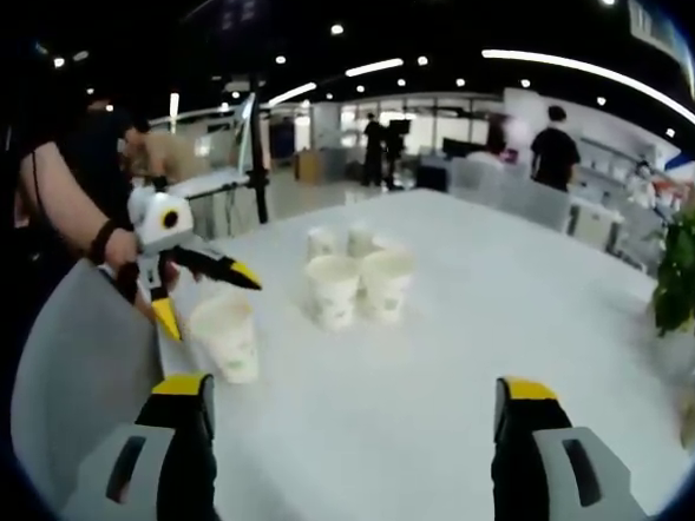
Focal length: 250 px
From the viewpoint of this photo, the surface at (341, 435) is 20.0 cm away.
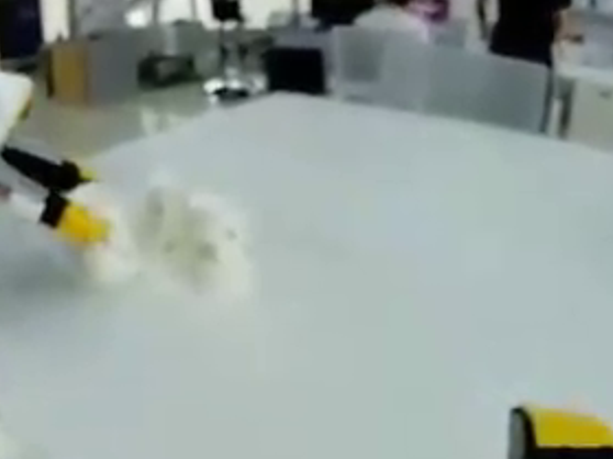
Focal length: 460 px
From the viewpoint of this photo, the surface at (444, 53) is 110.4 cm away.
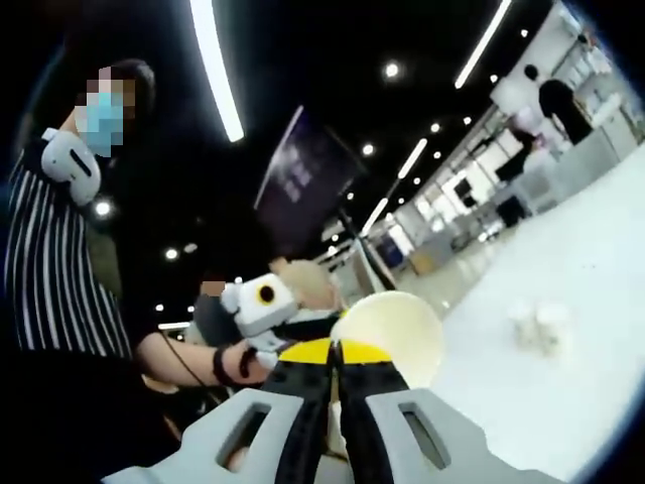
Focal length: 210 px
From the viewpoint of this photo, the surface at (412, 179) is 570.3 cm away.
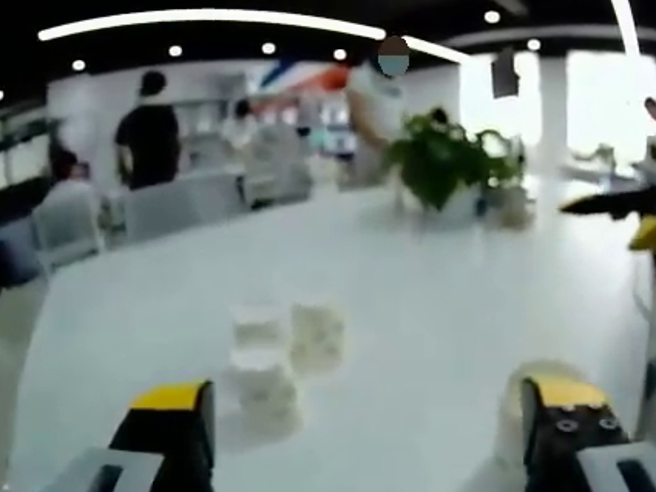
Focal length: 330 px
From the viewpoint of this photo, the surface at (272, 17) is 314.3 cm away.
